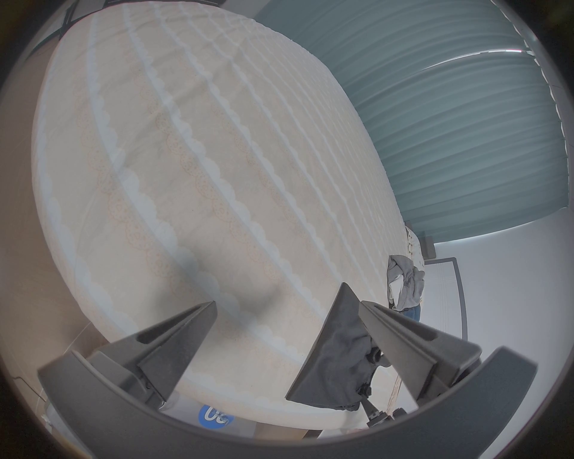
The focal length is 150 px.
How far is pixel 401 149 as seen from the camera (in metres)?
1.116

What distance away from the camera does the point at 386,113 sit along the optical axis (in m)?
1.011

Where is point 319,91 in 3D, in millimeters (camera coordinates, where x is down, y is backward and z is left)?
(-515, -451, -126)

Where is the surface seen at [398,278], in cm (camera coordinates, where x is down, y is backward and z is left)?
(18.9, -49.6, -42.8)

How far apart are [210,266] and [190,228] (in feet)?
0.129

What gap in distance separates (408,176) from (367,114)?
0.700 m

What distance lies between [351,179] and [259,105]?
0.310 meters

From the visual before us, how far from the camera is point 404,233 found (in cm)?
106.2

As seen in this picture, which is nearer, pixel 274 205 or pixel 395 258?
pixel 274 205

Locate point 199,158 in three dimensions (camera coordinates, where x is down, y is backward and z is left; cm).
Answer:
(-7.5, -14.2, 9.1)

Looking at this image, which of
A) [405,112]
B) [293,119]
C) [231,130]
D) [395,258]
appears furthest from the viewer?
[405,112]

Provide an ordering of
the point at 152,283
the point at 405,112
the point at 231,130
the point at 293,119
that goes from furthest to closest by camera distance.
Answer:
the point at 405,112 > the point at 293,119 > the point at 231,130 > the point at 152,283

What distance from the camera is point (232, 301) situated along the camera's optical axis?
0.139 meters

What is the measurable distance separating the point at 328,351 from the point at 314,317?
6.4 centimetres

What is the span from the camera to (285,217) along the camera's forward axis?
0.211m

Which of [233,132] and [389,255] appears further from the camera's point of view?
[389,255]

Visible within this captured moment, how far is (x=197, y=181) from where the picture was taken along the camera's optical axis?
137 mm

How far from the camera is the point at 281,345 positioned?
0.540 ft

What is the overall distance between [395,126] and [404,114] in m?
0.143

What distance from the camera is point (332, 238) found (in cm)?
28.1

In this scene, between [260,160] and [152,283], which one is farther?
[260,160]

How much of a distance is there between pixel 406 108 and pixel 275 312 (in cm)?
169.2

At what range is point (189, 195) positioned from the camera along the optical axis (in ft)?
0.427
